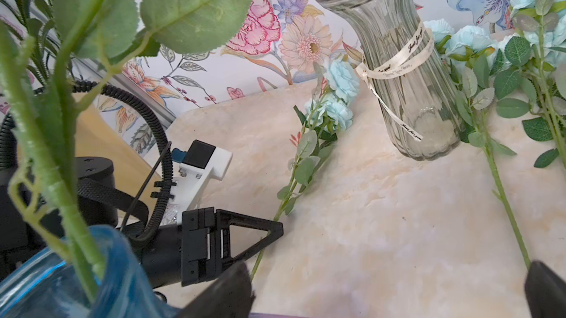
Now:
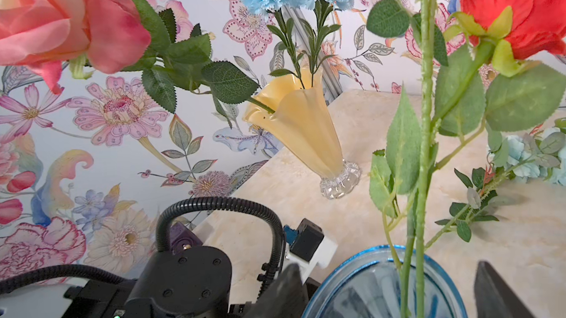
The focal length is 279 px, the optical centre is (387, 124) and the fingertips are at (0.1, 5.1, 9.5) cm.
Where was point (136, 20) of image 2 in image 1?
out of view
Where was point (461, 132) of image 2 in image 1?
[103, 55]
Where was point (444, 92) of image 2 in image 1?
[76, 13]
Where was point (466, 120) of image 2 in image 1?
[113, 41]
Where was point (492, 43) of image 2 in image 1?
out of view
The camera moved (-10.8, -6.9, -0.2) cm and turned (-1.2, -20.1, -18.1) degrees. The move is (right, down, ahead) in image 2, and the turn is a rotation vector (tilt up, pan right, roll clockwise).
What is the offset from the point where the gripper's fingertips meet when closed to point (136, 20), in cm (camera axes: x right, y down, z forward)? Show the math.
In image 1: out of view, so can't triangulate
Depth by eye ≈ 20.8 cm
Right of the camera ≈ -18.7 cm
Down from the camera ≈ -7.2 cm
From the fingertips = (right, down, depth) - fingertips = (-18.7, -7.2, 20.8) - (0.1, 5.1, 9.5) = (-18.8, -12.3, 11.3) cm
If I closed now, would that point be between the fingertips? no
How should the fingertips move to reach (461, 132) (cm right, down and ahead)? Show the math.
In image 1: (103, 55)
Lens distortion: small
Without the rotation = (103, 55) rotated by (1.2, 20.1, 18.1) degrees = (278, 10)
Disparity in x = 278 - 461 = -183 px
Pixels from centre = 278 - 387 = -109 px
Depth = (focal length × move right - pixels from centre × move ahead) / disparity = (279 × (-10.8) - (-109) × (-0.2)) / (-183) = (-3013.2 - 21.8) / (-183) = -3035 / (-183) = 16.6 cm
Right of the camera = (x - centre x) × depth / focal length = (461 - 387) × 16.6 / 279 = 4.4 cm
Down from the camera = (y - centre y) × depth / focal length = (132 - 124) × 16.6 / 279 = 0.5 cm
From the fingertips = (right, down, depth) - fingertips = (4.4, 0.5, 16.6) - (0.1, 5.1, 9.5) = (4.3, -4.6, 7.1) cm
If I closed now, would that point be between the fingertips? no
